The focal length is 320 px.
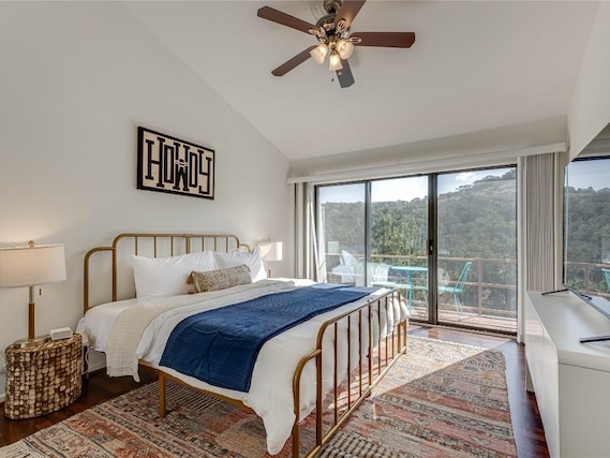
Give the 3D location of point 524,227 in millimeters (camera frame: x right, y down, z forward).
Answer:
(2402, -11, 3442)

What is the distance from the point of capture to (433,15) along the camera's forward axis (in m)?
2.48

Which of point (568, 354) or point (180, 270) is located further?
point (180, 270)

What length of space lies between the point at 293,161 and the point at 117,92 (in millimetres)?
2776

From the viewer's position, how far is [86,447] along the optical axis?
1761 millimetres

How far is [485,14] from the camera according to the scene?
2407 millimetres

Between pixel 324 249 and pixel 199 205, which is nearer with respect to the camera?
pixel 199 205

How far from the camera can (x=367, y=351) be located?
2.35m

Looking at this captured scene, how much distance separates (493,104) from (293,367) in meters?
3.35

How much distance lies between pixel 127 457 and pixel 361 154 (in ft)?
13.4

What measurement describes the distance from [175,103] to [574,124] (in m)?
3.96

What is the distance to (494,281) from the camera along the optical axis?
12.3 ft

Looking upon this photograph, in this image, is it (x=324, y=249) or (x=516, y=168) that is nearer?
(x=516, y=168)

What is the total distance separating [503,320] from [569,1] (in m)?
3.11

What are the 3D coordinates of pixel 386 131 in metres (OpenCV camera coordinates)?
(1.05, -1.26, 4.08)

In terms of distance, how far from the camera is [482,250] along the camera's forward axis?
380 cm

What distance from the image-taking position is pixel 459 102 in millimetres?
3371

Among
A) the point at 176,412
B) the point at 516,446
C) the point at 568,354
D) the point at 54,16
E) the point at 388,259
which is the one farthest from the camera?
the point at 388,259

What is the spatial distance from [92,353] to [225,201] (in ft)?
6.87

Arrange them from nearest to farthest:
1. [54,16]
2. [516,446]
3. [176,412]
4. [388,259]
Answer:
[516,446] < [176,412] < [54,16] < [388,259]

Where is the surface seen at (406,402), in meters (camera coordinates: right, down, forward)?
(0.71, 1.21, 2.21)

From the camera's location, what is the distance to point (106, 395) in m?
2.35

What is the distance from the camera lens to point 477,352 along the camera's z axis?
3.12 meters
